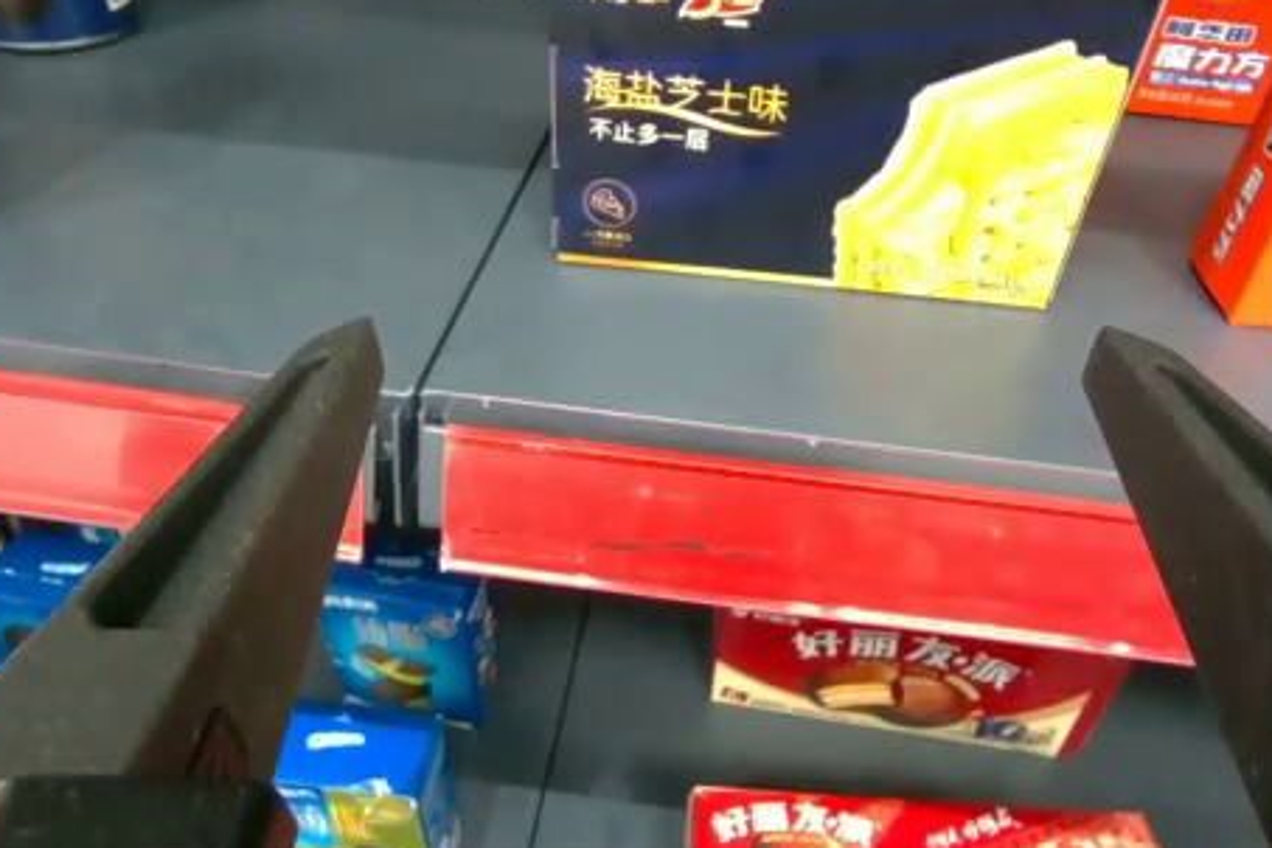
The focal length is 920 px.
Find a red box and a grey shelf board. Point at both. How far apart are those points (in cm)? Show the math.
Red box: at (956, 689), depth: about 63.1 cm
Grey shelf board: at (908, 386), depth: about 28.1 cm
Difference across the image: about 24.3 cm
Depth difference = 63.1 - 28.1 = 35.0 cm
Straight-line distance = sqrt(difference across the image^2 + depth difference^2) = sqrt(24.3^2 + 35.0^2) = 42.6 cm
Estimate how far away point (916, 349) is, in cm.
29.8
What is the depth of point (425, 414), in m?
0.266
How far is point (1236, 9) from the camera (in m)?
0.414
